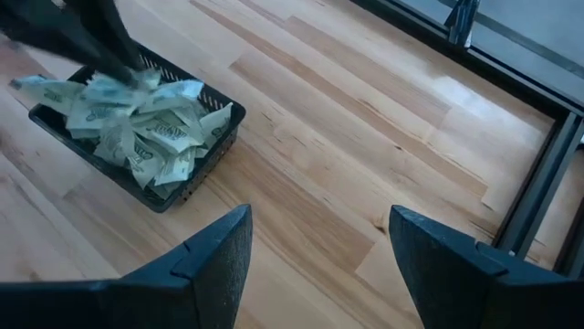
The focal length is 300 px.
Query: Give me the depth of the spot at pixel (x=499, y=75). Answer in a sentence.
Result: Along the camera's viewing axis, the spot at pixel (x=499, y=75) is 13.3 in out.
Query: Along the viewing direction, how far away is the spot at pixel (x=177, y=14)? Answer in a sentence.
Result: The range from the camera to the spot at pixel (x=177, y=14) is 14.6 in.
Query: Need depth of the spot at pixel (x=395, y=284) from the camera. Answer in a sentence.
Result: Relative to the camera, the spot at pixel (x=395, y=284) sits at a depth of 10.3 in.
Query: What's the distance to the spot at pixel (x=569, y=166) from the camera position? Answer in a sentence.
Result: The range from the camera to the spot at pixel (x=569, y=166) is 12.1 in.
